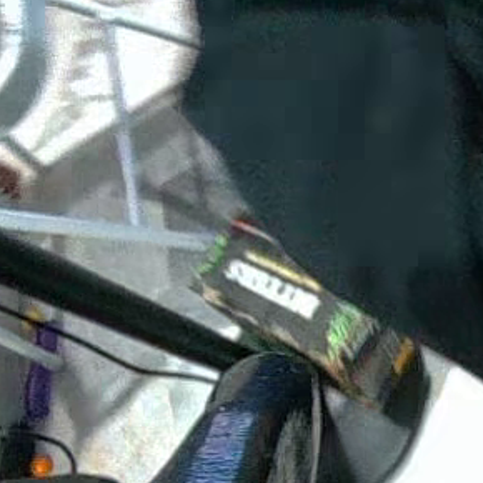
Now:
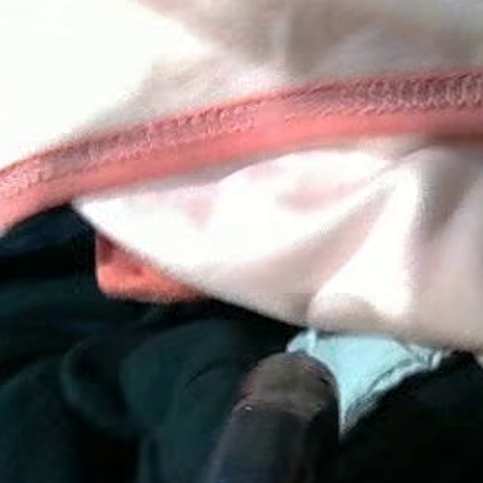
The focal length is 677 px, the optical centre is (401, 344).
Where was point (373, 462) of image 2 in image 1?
out of view
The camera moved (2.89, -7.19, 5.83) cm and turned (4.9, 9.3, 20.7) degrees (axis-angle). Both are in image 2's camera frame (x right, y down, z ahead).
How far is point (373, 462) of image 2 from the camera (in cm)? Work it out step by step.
Same point in image 1: out of view, so can't triangulate
Depth ~ 10.6 cm
